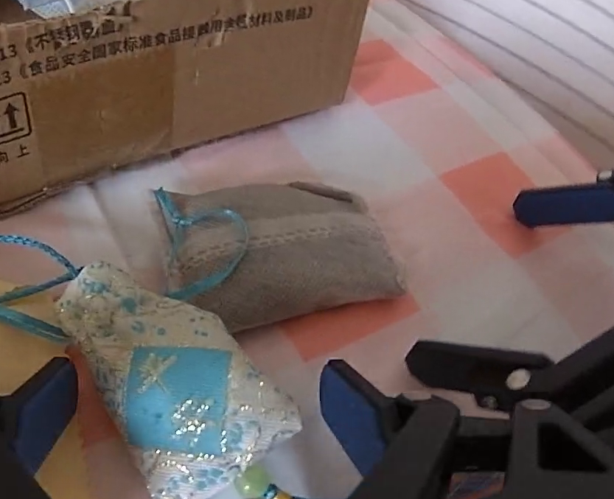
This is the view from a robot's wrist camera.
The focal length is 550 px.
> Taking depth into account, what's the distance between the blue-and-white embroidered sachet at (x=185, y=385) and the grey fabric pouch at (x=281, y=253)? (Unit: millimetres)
67 mm
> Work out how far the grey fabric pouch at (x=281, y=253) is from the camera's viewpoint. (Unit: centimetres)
18.5 cm
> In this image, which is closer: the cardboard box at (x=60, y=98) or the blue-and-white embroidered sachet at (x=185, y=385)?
the blue-and-white embroidered sachet
